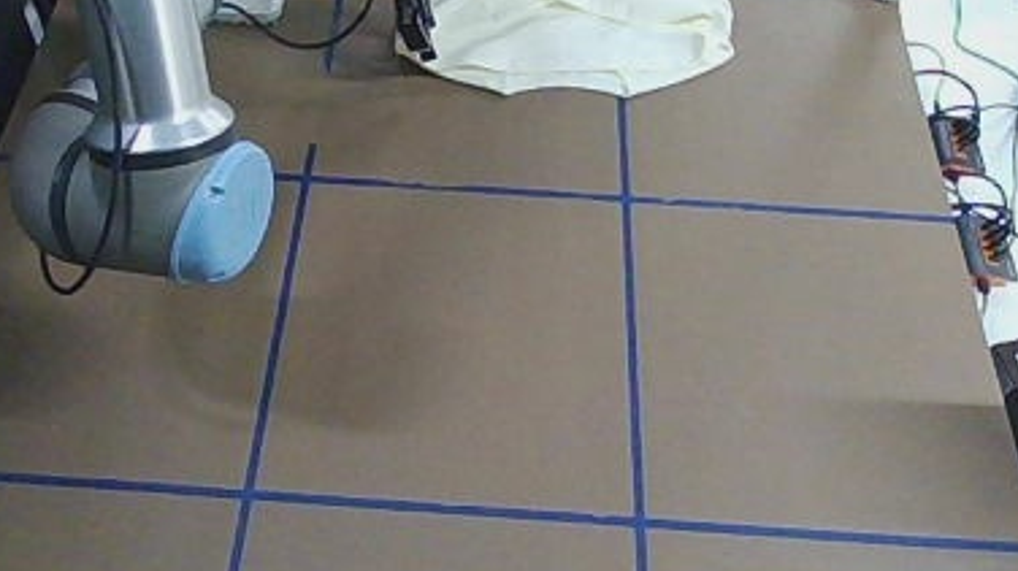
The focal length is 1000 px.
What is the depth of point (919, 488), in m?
1.029
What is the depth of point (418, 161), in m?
1.269
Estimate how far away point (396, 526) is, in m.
1.004
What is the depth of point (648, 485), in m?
1.032
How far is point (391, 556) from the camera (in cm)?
98.5
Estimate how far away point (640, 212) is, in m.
1.225
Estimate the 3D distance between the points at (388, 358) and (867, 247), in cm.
58.8
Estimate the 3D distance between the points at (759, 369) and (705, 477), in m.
0.147
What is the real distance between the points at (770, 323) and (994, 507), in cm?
28.4
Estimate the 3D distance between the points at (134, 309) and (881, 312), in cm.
85.7
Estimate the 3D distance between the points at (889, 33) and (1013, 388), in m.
0.528
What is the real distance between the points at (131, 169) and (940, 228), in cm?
96.0
